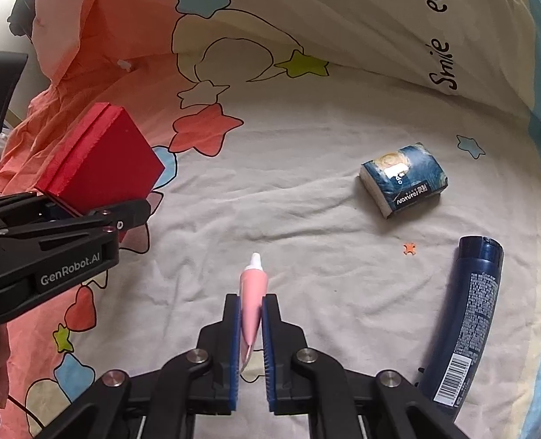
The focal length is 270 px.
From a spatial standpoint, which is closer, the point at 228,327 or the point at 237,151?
the point at 228,327

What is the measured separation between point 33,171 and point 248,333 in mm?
445

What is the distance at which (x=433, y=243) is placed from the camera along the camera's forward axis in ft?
0.603

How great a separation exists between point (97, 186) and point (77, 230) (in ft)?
0.133

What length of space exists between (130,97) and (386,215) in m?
0.364

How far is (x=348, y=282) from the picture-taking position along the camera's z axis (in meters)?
0.183

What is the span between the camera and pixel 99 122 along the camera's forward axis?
131 millimetres

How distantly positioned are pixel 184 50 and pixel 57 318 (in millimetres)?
383

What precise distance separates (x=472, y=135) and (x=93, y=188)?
0.336 m

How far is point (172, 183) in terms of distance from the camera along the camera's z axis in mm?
247

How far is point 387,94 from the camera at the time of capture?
255 millimetres

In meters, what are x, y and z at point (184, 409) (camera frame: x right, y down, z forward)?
(-0.019, 0.043, 0.048)

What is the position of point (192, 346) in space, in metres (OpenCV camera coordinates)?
(-0.057, 0.094, 0.178)

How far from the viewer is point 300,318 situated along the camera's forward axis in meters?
0.178

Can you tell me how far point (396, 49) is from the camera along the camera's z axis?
0.710 feet

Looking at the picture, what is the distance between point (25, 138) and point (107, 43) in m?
0.261

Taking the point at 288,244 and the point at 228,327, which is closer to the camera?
the point at 228,327

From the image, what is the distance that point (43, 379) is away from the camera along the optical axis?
0.175 metres

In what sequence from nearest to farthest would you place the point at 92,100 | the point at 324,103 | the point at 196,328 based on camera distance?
the point at 196,328, the point at 324,103, the point at 92,100

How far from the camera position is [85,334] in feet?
0.635

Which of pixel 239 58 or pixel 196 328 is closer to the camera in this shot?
pixel 196 328

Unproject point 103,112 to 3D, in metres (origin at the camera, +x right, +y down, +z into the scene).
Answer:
(-0.102, -0.068, 0.135)

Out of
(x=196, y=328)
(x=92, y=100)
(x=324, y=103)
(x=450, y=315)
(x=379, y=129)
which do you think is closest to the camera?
(x=450, y=315)
